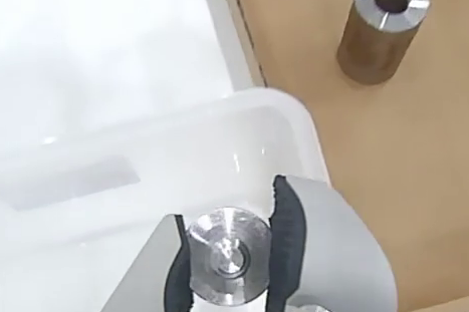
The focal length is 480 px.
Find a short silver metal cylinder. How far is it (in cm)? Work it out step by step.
Pixel: (389, 7)
Edges: (350, 9), (410, 42)
Apparent size = √((410 − 350)² + (42 − 9)²) = 68 px
Actual size ≈ 3.5 cm
Depth = focal length × actual size ÷ apparent size = 480 × 3.5 ÷ 68 = 24.7 cm
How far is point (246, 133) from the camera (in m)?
0.200
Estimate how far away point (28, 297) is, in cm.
26.1
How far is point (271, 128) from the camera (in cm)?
19.4
